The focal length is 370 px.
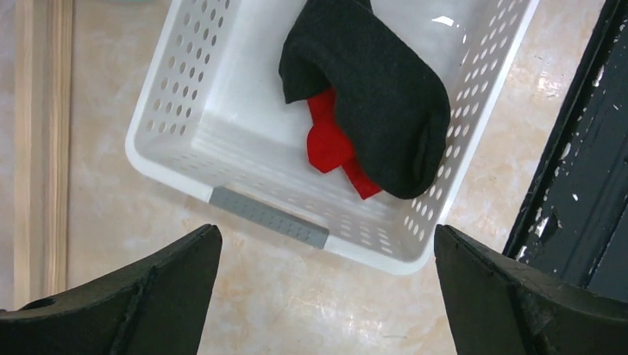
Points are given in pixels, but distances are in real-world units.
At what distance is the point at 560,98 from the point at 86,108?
15.78 inches

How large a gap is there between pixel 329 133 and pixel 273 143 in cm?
5.5

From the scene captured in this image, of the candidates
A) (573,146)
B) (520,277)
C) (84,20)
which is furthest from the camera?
(84,20)

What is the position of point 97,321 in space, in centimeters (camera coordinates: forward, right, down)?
(7.2, -4.1, 2.8)

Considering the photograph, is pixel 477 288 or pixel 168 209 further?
pixel 168 209

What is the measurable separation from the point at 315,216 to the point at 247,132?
0.101 m

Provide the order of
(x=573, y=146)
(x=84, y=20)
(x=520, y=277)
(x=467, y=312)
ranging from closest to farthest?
(x=520, y=277) < (x=467, y=312) < (x=573, y=146) < (x=84, y=20)

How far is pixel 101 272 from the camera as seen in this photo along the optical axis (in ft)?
1.121

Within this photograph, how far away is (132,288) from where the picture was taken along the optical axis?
0.086 metres

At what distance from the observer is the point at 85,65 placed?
1.075ft

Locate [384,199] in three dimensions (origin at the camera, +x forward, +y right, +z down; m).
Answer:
(0.313, 0.059, 0.019)

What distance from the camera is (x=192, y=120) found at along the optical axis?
1.013 feet

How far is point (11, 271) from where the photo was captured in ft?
1.146

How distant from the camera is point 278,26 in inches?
12.15

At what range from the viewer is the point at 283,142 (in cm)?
31.6

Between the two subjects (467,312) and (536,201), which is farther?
(536,201)

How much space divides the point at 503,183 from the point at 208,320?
28.5cm

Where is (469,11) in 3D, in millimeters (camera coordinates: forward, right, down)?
(296, 125, -133)

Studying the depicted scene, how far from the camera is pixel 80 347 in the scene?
0.066 meters

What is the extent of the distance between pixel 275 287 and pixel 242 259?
0.125 ft

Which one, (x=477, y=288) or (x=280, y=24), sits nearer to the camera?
(x=477, y=288)

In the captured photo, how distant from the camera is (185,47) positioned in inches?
10.19

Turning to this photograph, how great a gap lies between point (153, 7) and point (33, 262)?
23.2 centimetres
